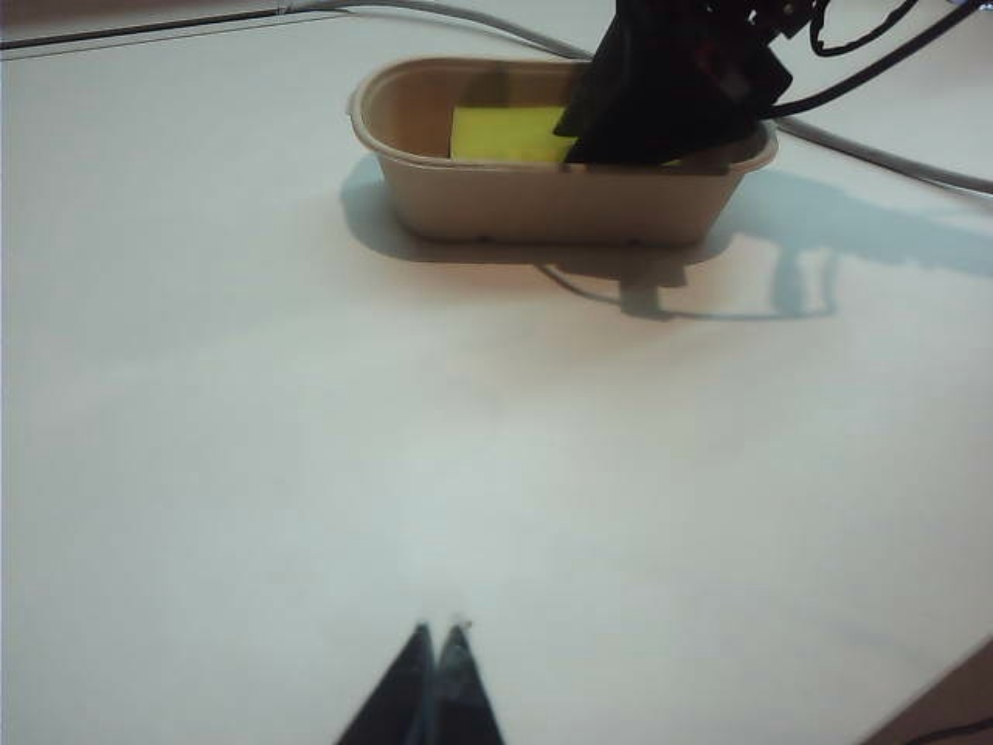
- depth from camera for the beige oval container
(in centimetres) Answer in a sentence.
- The beige oval container has a depth from the camera of 34.2 cm.
